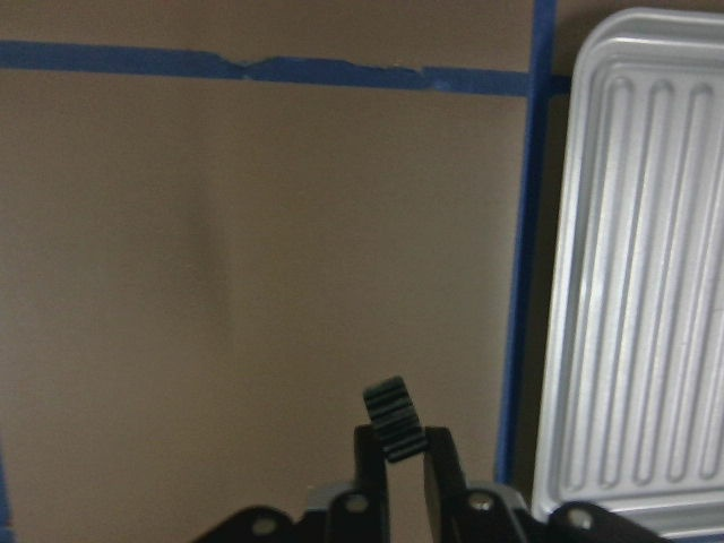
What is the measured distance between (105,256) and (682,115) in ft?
0.849

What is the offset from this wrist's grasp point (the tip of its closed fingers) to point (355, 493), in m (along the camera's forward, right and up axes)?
(-0.043, -0.014, 0.008)

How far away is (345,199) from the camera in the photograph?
22.6 centimetres

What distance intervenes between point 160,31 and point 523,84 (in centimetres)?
14.8

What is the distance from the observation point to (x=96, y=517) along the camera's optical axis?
9.64 inches

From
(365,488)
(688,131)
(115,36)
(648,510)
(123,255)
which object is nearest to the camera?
(365,488)

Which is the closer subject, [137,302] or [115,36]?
[115,36]

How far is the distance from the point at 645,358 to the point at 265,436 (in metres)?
0.192

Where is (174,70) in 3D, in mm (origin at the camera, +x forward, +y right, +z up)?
(204, -73, 78)

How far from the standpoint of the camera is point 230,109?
8.28 inches

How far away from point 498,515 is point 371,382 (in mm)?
141

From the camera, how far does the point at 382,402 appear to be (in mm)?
149

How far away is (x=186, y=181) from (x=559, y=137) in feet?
0.530

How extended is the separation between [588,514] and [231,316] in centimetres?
16.6

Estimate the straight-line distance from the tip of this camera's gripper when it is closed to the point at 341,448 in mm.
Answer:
101

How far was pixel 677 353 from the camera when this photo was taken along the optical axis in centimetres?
26.6

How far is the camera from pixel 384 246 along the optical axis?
0.766 ft

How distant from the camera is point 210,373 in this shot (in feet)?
0.775

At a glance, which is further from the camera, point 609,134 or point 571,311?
point 571,311

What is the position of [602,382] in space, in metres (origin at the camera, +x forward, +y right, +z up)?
(0.264, 0.119, -0.056)

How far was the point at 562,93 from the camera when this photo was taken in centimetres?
22.8

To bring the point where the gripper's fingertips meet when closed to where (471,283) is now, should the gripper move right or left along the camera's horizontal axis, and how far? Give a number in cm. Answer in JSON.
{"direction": "right", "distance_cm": 3.8}

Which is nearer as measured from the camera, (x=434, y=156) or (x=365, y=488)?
(x=365, y=488)

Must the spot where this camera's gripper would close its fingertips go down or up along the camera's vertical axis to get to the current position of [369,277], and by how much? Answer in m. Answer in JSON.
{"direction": "up", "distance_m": 0.055}

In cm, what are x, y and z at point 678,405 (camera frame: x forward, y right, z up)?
(27.5, 16.5, -7.0)

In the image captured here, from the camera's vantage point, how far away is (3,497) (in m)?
0.236

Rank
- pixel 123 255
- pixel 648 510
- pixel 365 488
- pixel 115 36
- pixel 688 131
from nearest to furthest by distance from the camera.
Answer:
pixel 365 488 < pixel 115 36 < pixel 123 255 < pixel 688 131 < pixel 648 510
